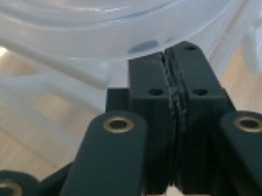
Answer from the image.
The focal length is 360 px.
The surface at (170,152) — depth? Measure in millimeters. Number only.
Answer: 91
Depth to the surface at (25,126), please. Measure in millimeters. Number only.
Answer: 244
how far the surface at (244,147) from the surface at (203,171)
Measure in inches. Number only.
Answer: 0.9
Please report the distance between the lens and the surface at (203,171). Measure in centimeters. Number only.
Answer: 8.9
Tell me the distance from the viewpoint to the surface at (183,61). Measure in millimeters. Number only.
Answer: 108
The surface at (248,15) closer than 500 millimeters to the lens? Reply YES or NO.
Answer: YES.
